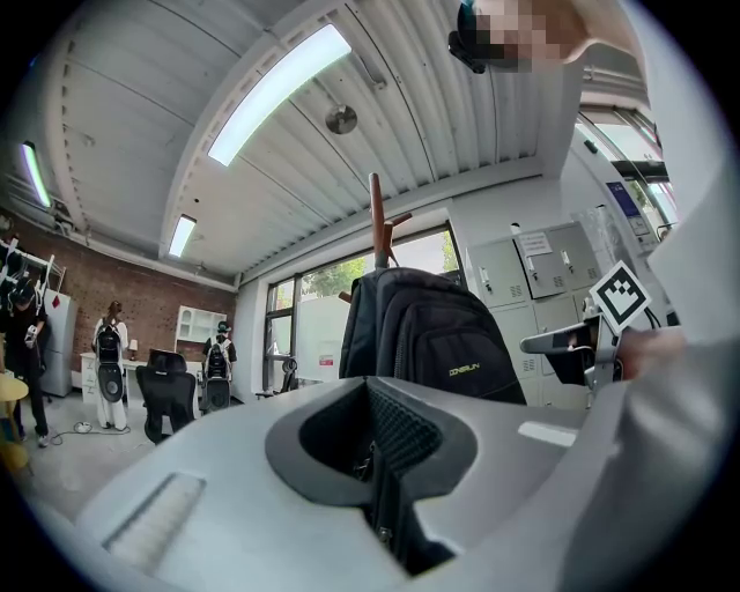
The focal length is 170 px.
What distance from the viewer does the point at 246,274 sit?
11.957ft

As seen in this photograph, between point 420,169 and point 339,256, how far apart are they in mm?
1716

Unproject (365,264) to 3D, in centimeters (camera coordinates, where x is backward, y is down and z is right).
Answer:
(-261.9, -44.5, -3.2)

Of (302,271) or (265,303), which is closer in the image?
(302,271)

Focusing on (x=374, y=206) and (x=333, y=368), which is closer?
(x=374, y=206)

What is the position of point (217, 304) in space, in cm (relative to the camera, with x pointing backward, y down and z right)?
(-336.8, 26.6, -353.1)

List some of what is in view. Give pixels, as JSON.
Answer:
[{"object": "backpack", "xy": [428, 337]}]

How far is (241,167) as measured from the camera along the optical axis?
1333 millimetres

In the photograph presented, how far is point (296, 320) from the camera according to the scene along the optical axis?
10.022 feet

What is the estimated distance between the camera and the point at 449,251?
2.010m

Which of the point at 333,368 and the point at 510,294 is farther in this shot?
the point at 333,368

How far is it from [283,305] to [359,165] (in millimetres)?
2932

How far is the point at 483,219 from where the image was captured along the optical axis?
1.601 metres

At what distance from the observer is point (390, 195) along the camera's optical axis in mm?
2029

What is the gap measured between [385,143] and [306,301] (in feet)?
8.611

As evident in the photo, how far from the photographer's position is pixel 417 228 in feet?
7.170

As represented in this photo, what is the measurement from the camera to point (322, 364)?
1.705 m

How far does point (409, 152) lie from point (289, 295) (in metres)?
3.136
